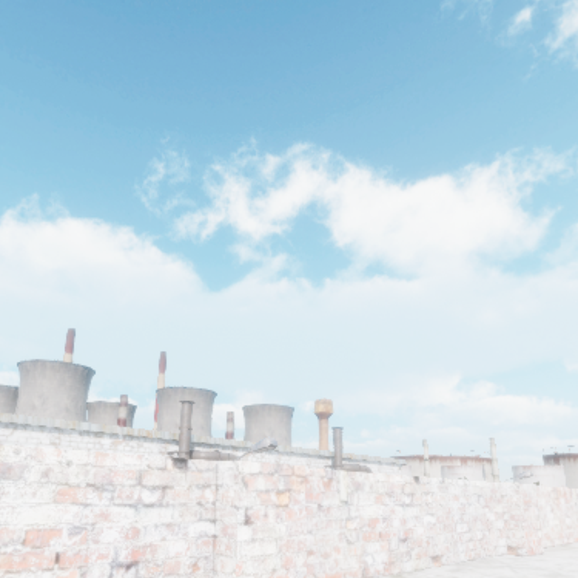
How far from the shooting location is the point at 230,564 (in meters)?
2.53

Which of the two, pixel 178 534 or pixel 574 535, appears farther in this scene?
pixel 574 535

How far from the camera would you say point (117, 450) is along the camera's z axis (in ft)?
73.5

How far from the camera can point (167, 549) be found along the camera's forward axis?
242 cm

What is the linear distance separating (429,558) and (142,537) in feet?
10.2

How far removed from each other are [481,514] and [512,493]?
67cm

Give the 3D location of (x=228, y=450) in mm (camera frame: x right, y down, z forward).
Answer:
(-3638, 9744, 27785)

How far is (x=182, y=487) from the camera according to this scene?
2.60 m

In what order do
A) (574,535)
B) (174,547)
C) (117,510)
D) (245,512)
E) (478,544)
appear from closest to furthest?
(117,510) → (174,547) → (245,512) → (478,544) → (574,535)

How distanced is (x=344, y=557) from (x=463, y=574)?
1327 millimetres

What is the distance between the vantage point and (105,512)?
7.29 ft

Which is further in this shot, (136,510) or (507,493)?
(507,493)

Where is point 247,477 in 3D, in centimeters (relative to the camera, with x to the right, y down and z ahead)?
(-25, 111, 273)

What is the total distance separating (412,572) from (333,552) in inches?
43.0

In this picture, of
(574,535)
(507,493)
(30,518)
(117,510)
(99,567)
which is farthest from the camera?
(574,535)

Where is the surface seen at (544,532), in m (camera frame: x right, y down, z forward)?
(3.39, 3.35, 6.76)

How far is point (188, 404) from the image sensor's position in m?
24.9

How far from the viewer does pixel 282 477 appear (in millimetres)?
2954

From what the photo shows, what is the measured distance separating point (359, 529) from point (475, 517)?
2198 mm

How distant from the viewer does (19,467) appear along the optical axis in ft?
6.49

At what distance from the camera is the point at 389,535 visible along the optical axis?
13.1 ft

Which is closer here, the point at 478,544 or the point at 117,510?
the point at 117,510

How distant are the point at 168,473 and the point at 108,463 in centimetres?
38
